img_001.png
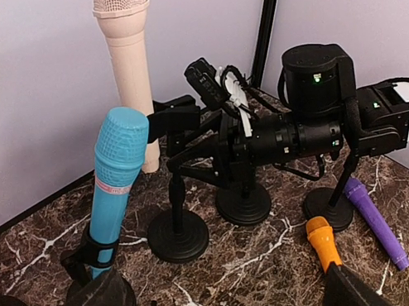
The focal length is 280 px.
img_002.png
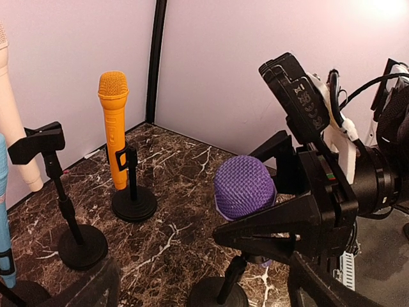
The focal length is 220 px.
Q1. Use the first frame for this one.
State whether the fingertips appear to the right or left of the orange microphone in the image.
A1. Left

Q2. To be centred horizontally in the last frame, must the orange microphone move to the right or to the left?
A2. Right

